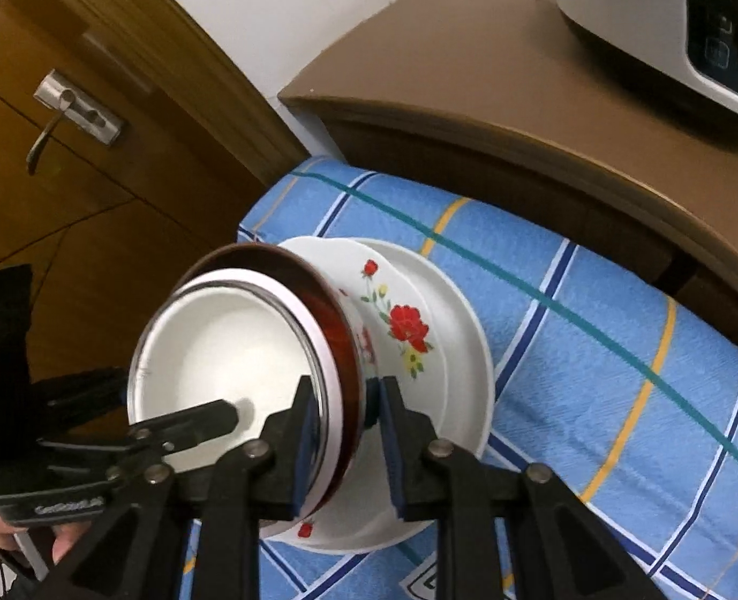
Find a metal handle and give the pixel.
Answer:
(38, 147)

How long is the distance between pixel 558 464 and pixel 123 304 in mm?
591

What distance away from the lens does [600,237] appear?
0.178 m

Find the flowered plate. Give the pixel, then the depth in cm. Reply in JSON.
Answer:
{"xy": [408, 329], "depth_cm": 15.6}

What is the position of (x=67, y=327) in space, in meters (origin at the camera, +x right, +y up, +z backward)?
(-0.481, -0.042, -0.358)

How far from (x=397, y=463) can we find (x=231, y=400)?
10.9 cm

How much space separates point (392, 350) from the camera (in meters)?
0.159

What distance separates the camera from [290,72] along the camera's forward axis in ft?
0.892

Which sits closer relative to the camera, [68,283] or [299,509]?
[299,509]

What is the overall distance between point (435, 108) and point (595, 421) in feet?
0.686

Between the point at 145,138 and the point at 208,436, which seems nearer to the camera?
the point at 208,436

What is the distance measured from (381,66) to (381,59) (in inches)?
0.56

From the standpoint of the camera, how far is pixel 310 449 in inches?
3.54

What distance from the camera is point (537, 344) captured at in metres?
0.157

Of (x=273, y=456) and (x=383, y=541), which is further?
(x=383, y=541)

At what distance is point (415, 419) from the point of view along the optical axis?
94 millimetres

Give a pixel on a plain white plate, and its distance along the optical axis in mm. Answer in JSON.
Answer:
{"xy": [470, 361], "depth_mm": 166}

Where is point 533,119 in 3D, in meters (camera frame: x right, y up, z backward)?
(0.100, 0.107, -0.156)

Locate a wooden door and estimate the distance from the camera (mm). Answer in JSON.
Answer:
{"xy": [87, 216], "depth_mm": 327}

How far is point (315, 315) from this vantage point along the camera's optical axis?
0.381 feet

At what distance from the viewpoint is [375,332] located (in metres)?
0.167
